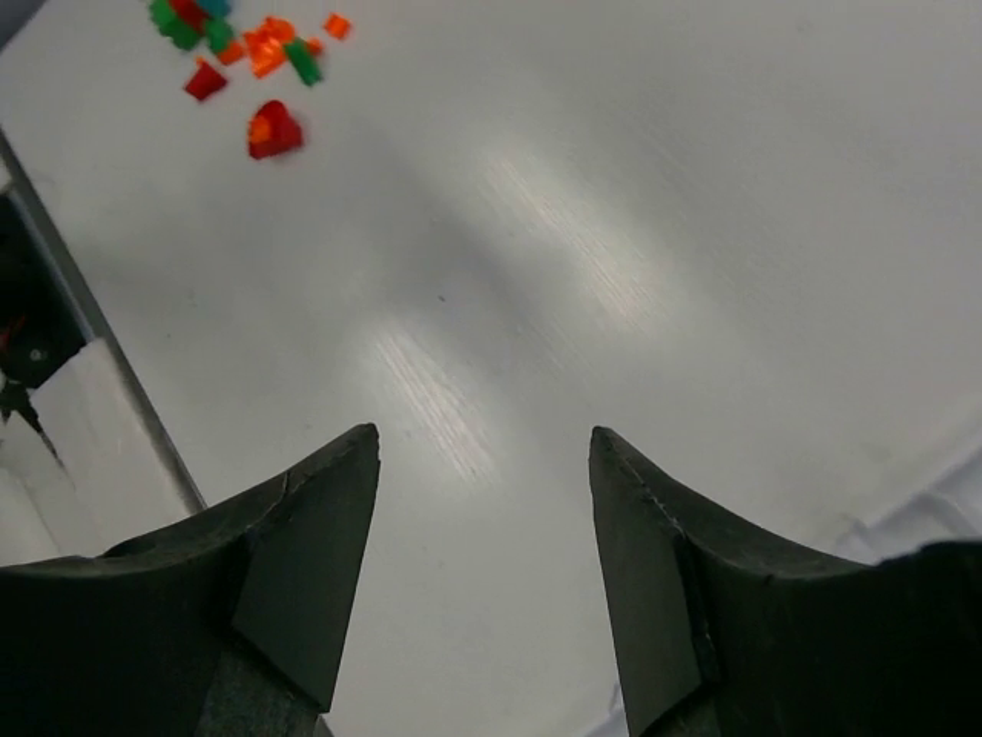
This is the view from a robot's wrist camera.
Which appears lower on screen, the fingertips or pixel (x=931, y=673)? Pixel (x=931, y=673).
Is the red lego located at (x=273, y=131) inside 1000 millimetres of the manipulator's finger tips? Yes.
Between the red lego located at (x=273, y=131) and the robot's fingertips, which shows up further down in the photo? The robot's fingertips.
